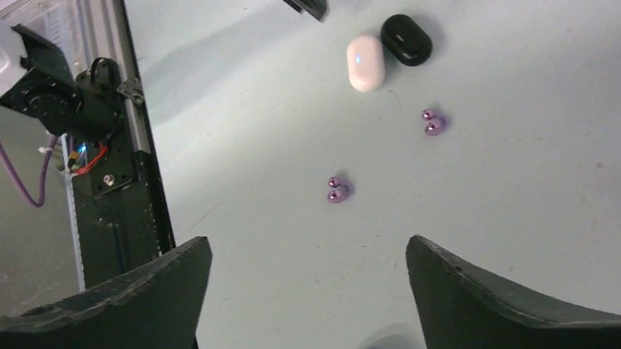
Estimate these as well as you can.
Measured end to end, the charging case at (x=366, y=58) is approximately 6.4 cm.
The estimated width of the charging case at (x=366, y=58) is 4.0 cm.
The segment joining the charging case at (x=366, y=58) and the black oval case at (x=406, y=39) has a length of 4.5 cm.
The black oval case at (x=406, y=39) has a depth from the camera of 38.5 cm.
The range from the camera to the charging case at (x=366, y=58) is 39.2 cm.
